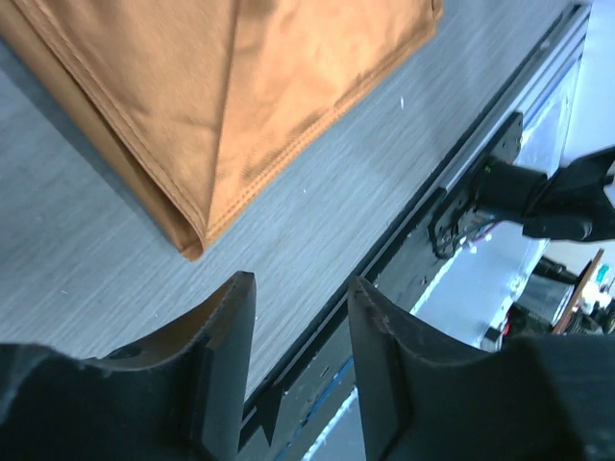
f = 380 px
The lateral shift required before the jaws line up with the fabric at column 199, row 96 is 5 cm to the left.
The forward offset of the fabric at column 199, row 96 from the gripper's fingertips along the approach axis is 8 cm.
